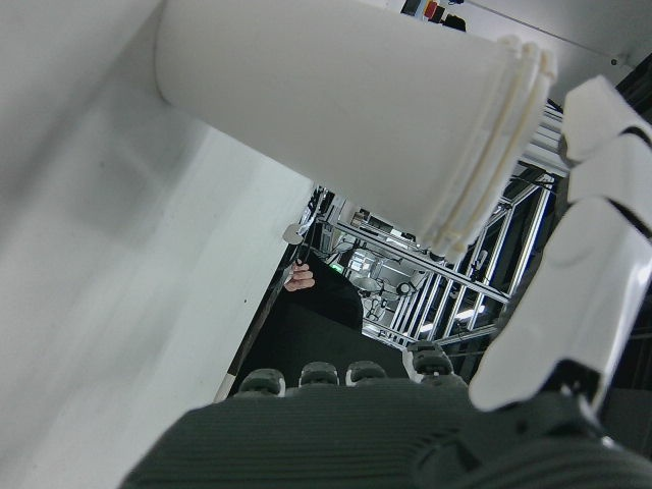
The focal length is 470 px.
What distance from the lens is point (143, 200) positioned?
0.190 metres

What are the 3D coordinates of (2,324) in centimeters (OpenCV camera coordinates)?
(-9.6, 2.3, 13.9)

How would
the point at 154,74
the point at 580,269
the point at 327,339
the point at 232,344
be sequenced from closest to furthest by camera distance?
the point at 580,269
the point at 154,74
the point at 232,344
the point at 327,339

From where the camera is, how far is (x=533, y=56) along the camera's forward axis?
0.428ft

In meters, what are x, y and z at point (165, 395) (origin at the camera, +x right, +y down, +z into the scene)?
(-0.118, 0.107, 0.343)

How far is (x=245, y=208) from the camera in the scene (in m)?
0.339

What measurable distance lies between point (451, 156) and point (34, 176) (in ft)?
0.378

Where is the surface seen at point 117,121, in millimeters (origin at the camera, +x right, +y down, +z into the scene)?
(-68, -41, 153)

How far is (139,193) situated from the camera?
0.608 feet

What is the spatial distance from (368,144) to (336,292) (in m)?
1.306

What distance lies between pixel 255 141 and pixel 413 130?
61 mm

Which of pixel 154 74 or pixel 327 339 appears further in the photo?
pixel 327 339

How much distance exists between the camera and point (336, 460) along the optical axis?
8.8 cm

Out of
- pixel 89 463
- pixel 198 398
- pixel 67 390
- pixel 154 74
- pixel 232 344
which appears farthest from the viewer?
pixel 232 344

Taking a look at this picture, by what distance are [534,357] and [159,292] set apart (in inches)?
8.24

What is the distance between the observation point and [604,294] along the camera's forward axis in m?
0.076

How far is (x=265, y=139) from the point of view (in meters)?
0.163

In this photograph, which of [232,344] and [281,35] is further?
[232,344]

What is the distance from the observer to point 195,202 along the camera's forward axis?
24.5 cm

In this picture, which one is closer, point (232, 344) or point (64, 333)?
point (64, 333)

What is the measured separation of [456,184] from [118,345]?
17.6 cm

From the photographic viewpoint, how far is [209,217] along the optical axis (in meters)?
0.276

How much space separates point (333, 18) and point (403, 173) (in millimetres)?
51
